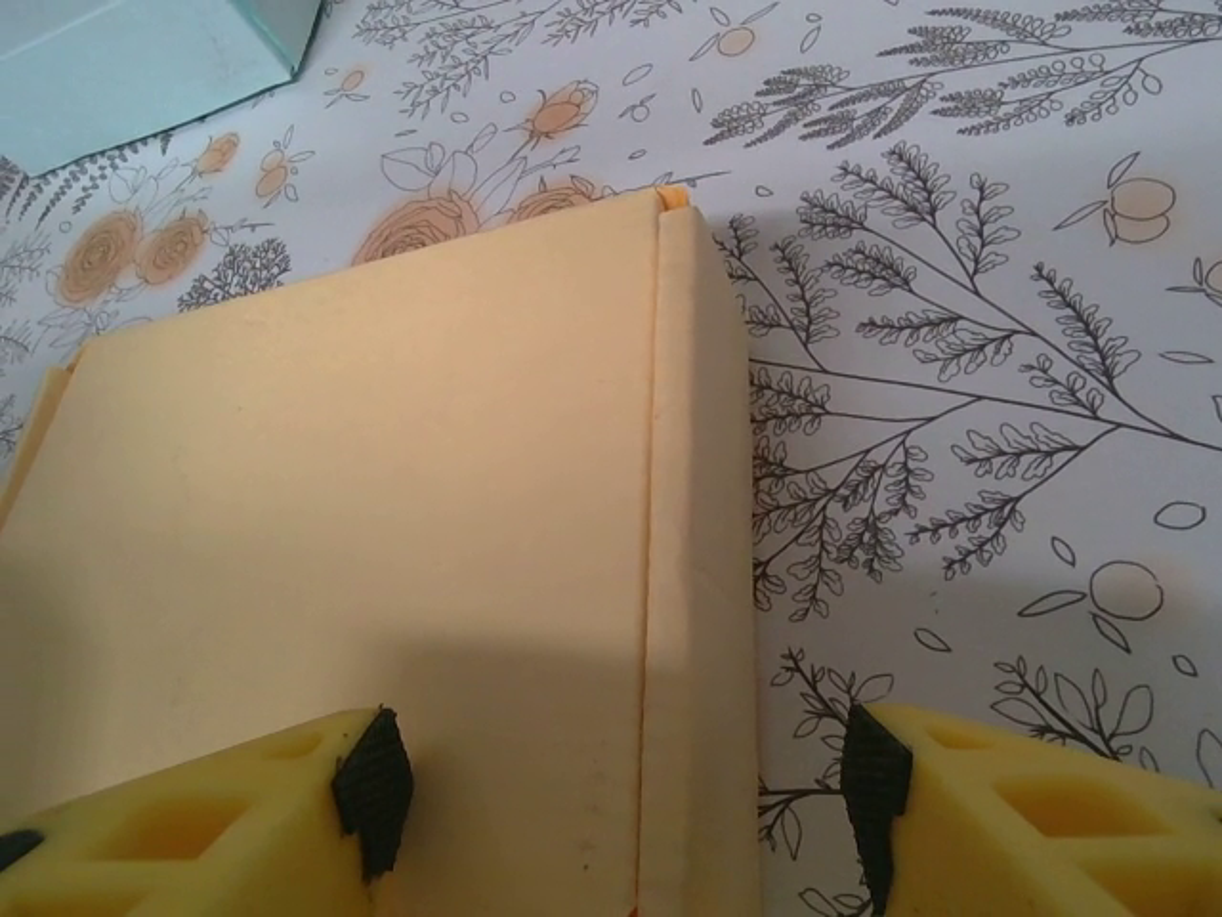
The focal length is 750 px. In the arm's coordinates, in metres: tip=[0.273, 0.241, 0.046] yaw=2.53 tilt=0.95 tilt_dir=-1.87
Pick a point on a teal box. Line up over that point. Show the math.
Teal box: at (134, 67)
Where the gripper would land: (626, 742)
Offset right in the image ≈ -0.178 m
Offset up in the image ≈ 0.226 m
Image right, in the arm's axes = (cos(yaw), sin(yaw)) = (cos(2.53), sin(2.53)) = (-0.819, 0.574)
Image up, in the arm's axes = (-sin(yaw), cos(yaw)) = (-0.574, -0.819)
Move = offset right × image right + offset up × image up = -0.178 × (-0.819, 0.574) + 0.226 × (-0.574, -0.819) = (0.016, -0.287) m
Goal = tip + move = (0.273, 0.241) + (0.016, -0.287) = (0.289, -0.046) m
Length of the move = √(0.016² + (-0.287)²) = 0.287 m
Already lined up (within 0.02 m)? 0.287 ≥ 0.02, so no
